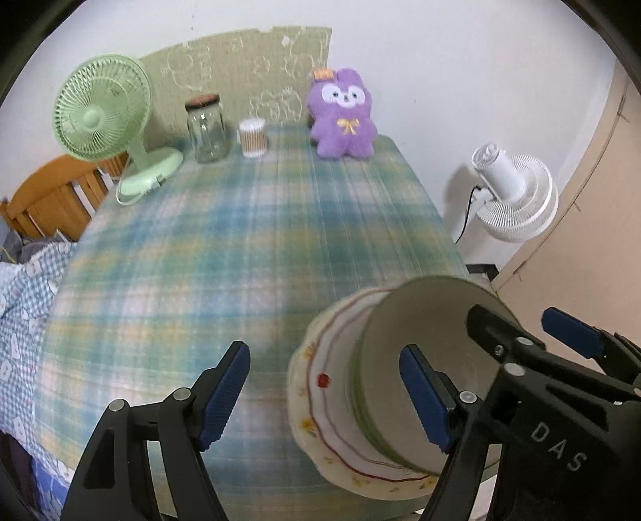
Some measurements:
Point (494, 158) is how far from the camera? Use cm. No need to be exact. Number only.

43

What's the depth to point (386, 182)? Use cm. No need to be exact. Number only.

42

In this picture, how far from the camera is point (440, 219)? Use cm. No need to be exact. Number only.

37

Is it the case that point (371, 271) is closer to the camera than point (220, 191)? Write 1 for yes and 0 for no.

1

